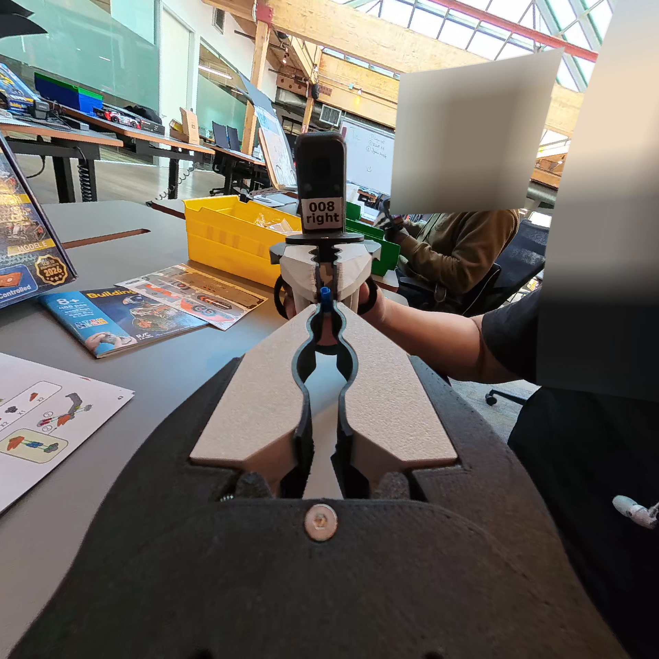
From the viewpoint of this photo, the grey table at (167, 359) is 29 cm away.
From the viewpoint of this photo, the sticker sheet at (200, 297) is 41 cm away.
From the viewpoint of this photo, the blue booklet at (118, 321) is 31 cm away.
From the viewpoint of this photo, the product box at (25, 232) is 27 cm away.
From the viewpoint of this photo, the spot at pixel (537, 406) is 30 cm away.
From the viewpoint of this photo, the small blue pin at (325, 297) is 14 cm away.
